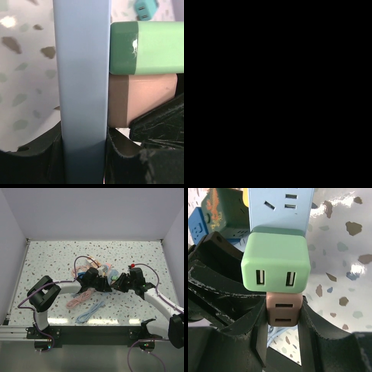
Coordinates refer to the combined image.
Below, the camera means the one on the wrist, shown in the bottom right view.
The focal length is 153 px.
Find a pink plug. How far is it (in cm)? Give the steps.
Location: (284, 310)
Opposite edges: (267, 309), (300, 310)
Apparent size = √((300 - 267)² + (310 - 309)²) = 33 px
Physical size ≈ 2.4 cm
Distance from the camera = focal length · physical size / apparent size = 153 · 2.4 / 33 = 11.1 cm
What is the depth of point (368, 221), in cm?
16.3
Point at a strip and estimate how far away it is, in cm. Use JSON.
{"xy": [282, 207], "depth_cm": 10.2}
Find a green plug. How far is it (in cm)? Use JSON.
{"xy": [275, 261], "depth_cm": 8.5}
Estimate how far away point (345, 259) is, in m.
0.193
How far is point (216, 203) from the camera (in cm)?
19.6
